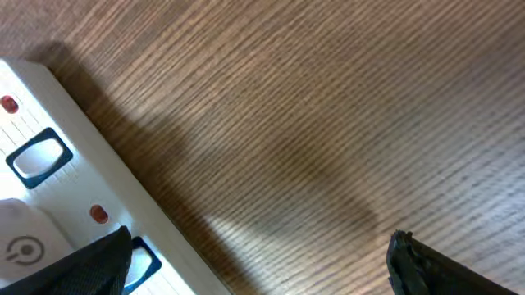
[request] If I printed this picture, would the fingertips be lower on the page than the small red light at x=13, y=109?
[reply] Yes.
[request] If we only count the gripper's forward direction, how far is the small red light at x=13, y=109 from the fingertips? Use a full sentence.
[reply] Measured along the approach axis, the fingertips are short of the small red light at x=13, y=109 by 26mm.
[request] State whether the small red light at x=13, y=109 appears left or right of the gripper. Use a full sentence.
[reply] The small red light at x=13, y=109 is positioned to the gripper's left.
